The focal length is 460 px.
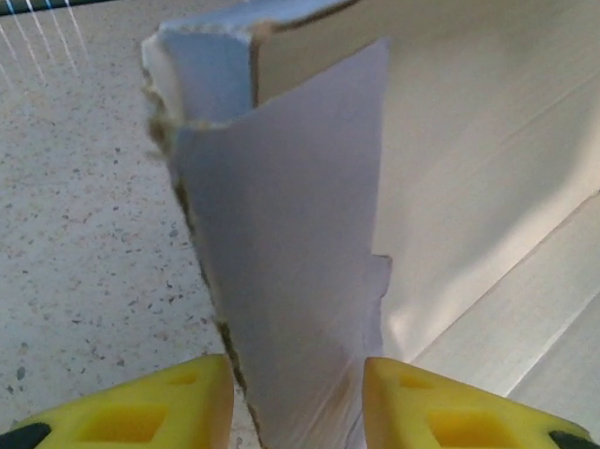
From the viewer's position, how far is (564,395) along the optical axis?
0.535ft

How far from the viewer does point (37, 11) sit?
46.7cm

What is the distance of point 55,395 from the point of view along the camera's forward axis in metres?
0.17

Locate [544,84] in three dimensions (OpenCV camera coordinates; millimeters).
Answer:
(74, -42, 138)

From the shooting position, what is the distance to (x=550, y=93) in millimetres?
144

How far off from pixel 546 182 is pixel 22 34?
1.440 feet

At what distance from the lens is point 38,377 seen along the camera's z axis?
172mm

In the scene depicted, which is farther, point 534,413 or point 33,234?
point 33,234

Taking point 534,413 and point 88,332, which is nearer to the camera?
point 534,413

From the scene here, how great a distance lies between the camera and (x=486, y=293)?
7.62 inches

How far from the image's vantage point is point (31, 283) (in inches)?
8.01

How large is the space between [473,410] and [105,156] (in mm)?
253

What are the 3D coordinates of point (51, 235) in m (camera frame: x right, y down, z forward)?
(-0.124, 0.006, 0.224)

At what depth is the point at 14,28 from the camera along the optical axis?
0.41m

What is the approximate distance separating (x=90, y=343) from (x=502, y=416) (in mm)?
163

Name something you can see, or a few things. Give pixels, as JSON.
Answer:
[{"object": "paper box", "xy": [491, 133]}]

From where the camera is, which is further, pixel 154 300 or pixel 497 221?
pixel 154 300

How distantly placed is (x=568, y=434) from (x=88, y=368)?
0.537 ft
